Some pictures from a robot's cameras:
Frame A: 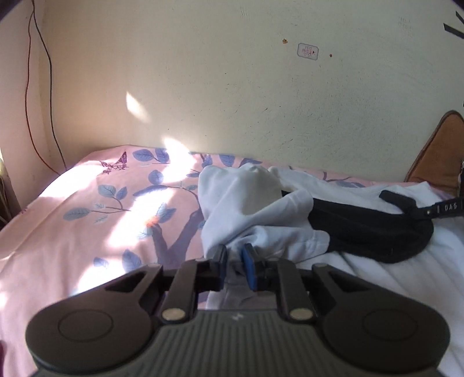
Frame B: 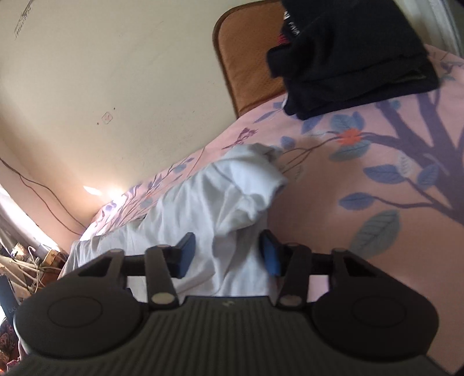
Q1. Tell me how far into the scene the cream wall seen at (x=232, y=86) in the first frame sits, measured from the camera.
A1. 314 mm

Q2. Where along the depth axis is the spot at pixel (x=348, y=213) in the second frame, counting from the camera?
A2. 130 mm

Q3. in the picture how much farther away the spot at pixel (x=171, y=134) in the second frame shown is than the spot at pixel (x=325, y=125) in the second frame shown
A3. 300 mm

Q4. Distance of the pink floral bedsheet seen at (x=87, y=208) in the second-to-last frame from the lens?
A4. 235 mm

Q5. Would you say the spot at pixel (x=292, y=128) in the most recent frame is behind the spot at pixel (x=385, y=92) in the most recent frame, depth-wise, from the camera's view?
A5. Yes

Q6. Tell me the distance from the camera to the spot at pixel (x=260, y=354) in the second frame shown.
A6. 37 mm

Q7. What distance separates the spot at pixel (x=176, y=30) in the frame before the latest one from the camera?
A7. 259 mm

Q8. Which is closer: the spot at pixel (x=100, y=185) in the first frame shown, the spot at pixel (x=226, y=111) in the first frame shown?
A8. The spot at pixel (x=100, y=185) in the first frame shown

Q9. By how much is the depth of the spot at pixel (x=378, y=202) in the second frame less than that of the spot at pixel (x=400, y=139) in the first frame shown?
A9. 210 mm

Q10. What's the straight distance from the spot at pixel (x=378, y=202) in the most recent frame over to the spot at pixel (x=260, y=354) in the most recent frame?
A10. 124 mm

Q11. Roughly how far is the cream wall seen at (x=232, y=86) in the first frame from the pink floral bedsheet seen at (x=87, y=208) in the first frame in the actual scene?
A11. 281 mm

